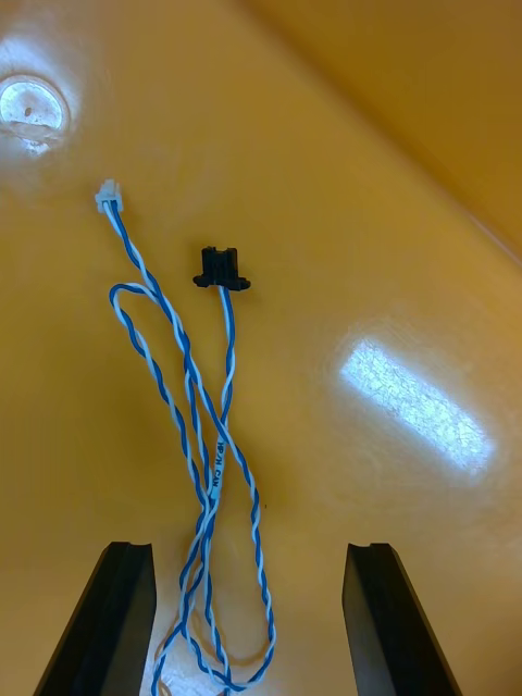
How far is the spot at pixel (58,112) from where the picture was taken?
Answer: I'd estimate 106 millimetres.
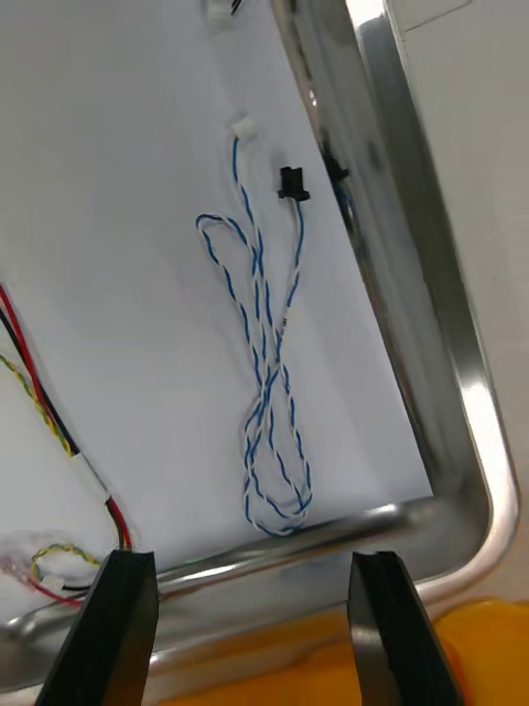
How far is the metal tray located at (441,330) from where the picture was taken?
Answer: I'd estimate 135 millimetres.
